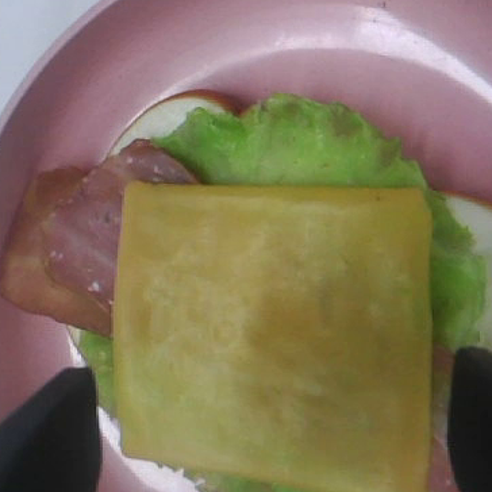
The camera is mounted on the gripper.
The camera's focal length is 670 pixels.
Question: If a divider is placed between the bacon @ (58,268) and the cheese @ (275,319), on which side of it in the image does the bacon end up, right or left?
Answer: left

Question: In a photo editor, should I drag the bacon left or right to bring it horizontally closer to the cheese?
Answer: right

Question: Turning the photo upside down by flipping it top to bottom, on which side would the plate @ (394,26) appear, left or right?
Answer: right

